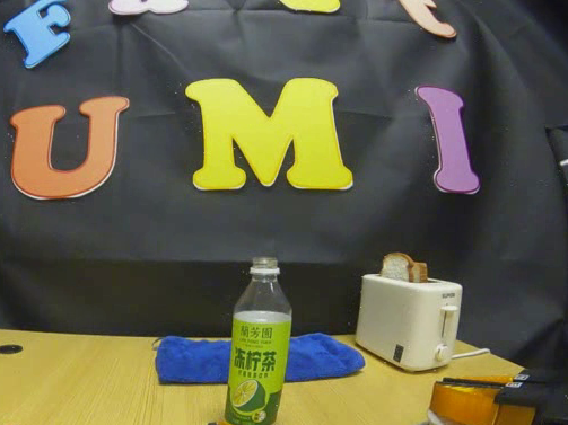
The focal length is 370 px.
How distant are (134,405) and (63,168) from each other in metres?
0.577

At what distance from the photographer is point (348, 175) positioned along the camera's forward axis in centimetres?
78.1

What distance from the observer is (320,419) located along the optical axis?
359 mm

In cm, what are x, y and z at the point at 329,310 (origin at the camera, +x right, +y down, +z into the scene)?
(10.3, 21.8, 73.2)

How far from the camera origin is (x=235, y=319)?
13.30 inches

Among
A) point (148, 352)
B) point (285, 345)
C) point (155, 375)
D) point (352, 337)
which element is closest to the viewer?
point (285, 345)

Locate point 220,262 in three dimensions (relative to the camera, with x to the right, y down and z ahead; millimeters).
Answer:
(-120, 107, 674)

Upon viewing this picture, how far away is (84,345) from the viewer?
52.5 cm

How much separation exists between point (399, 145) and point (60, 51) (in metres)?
0.862

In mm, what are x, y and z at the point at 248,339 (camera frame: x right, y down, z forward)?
(-28, 134, 321)

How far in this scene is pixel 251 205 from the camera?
0.716 m

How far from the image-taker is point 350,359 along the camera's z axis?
539 mm

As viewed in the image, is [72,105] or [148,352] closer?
[148,352]

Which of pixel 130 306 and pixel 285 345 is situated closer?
pixel 285 345

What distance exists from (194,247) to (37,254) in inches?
12.81

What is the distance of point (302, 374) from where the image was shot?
488 millimetres

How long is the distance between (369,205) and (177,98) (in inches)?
18.82

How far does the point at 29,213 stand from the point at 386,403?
762mm

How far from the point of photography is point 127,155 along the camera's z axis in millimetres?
692

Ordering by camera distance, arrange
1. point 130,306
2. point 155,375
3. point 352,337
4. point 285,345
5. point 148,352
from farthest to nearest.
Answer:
point 352,337 → point 130,306 → point 148,352 → point 155,375 → point 285,345

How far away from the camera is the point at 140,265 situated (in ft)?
2.090

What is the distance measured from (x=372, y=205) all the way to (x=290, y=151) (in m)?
0.211
